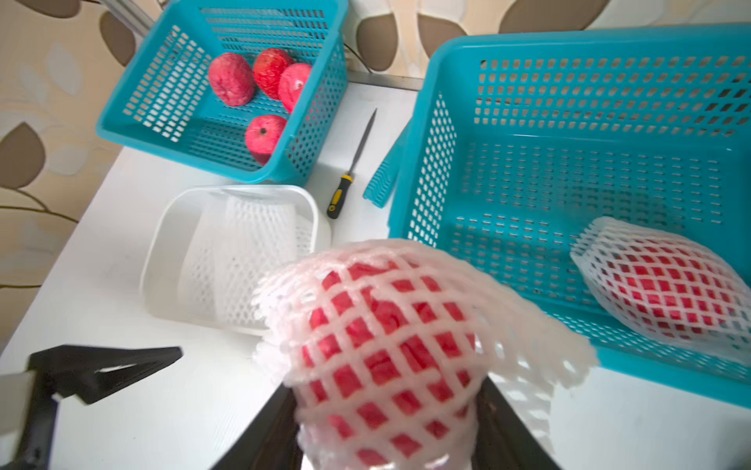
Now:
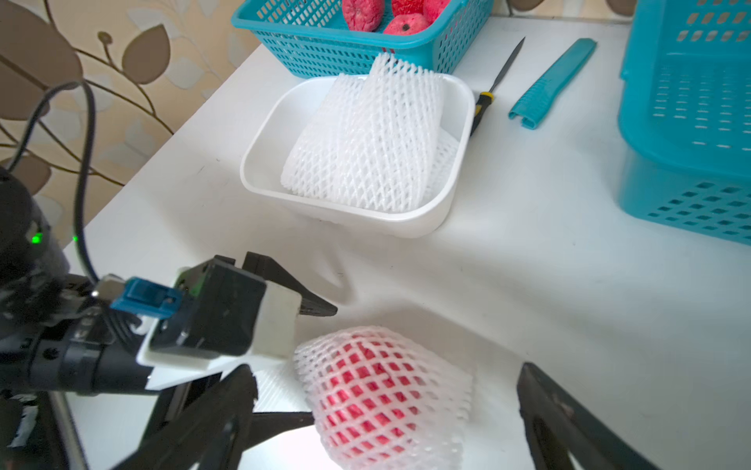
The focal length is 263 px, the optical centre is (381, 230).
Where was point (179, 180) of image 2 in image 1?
[95, 284]
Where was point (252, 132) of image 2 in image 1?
[155, 223]
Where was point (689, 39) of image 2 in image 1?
[484, 119]
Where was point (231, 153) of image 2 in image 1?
[139, 249]
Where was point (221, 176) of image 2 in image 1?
[135, 276]
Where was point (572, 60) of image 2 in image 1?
[406, 140]
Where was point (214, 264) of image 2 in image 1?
moved
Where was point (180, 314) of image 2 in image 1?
moved
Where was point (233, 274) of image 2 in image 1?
moved
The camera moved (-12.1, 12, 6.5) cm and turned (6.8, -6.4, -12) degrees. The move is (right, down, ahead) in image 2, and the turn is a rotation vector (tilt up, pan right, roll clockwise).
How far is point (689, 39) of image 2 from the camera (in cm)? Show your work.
Match in image 1: (484, 119)
Lens distortion: small, but non-square pixels can throw off triangulation
Estimated depth ≈ 26.2 cm
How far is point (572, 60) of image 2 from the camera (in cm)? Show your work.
Match in image 1: (406, 140)
Lens distortion: small, but non-square pixels can throw off triangulation
Estimated depth ≈ 29.3 cm
